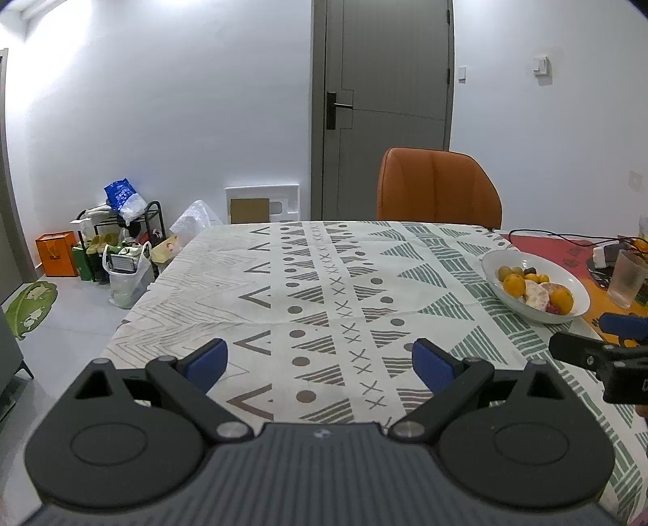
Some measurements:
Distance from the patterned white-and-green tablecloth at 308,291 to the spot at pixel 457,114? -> 1.74 metres.
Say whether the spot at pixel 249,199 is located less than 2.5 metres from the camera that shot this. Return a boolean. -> True
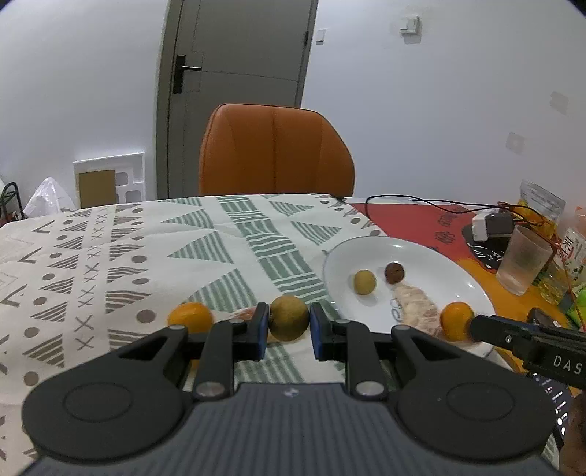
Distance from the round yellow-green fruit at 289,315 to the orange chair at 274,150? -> 0.68 metres.
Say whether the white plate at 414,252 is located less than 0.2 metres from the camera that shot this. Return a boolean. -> False
